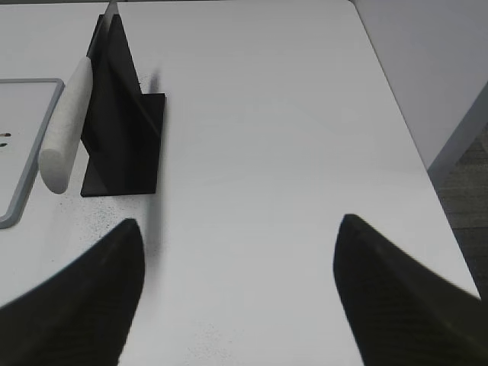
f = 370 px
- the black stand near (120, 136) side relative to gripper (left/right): left
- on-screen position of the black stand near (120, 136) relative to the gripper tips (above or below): above
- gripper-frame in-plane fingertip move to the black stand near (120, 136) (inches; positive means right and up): (-4.7, -2.2)
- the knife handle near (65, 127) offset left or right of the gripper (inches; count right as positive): -4.8
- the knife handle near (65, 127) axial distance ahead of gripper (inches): 6.1
